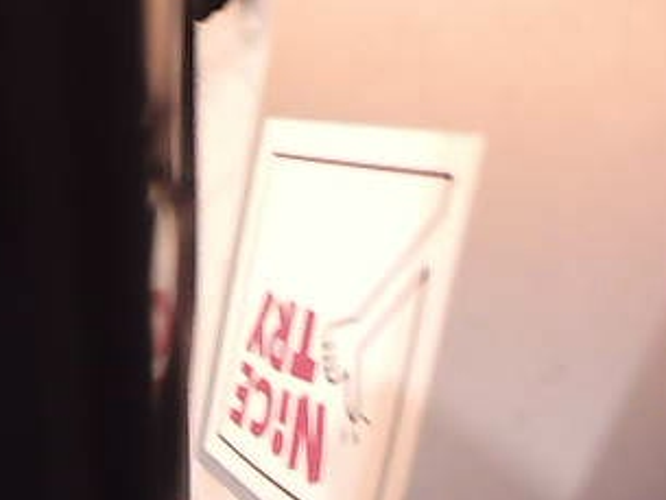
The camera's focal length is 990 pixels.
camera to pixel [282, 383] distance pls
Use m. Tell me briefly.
Maybe 0.234 meters.

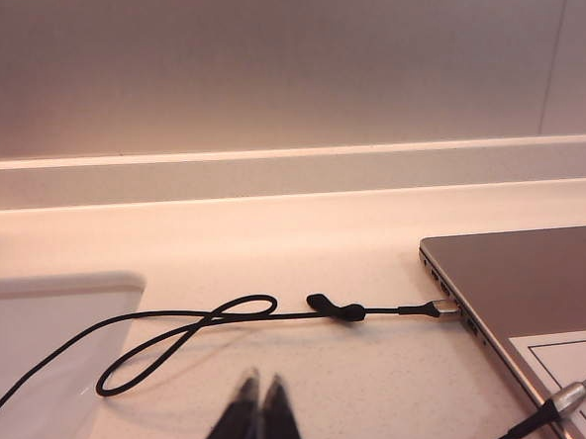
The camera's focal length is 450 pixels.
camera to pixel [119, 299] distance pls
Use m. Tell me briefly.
Maybe 0.363 meters.

